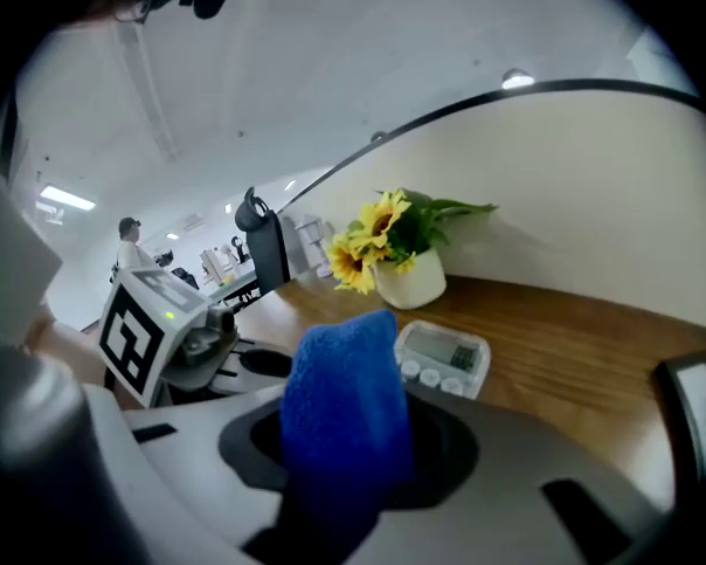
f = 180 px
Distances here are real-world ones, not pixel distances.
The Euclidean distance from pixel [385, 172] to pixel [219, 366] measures 375 millimetres.
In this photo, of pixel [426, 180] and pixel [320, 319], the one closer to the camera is pixel [426, 180].
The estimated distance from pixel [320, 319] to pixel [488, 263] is 307 millimetres.
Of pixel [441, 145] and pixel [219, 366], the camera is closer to pixel [219, 366].
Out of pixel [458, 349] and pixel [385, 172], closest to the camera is pixel [458, 349].
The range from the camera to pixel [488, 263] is 243 millimetres.
